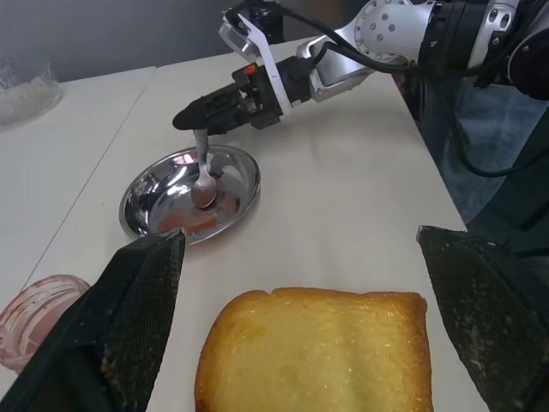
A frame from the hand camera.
- d(the spoon at <202, 177>, the surface at <527, 47>): 29 cm
- the surface at <341, 192> depth: 32 cm
- farther from lens, the surface at <362, 202> or the surface at <301, 367>: the surface at <362, 202>
